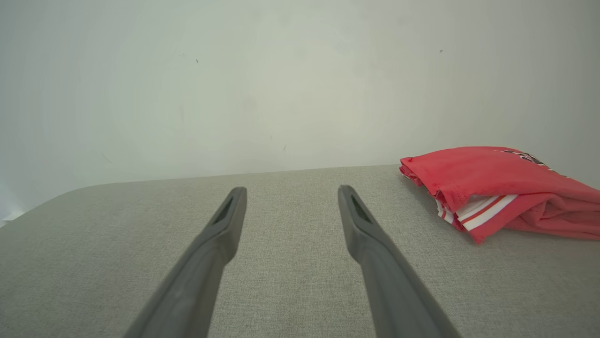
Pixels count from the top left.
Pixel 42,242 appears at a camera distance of 33.5 centimeters.
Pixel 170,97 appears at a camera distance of 61.4 centimeters.
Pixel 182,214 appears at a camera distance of 35.6 centimeters.
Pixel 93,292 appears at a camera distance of 24.3 centimeters.
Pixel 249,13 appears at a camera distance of 51.2 centimeters.
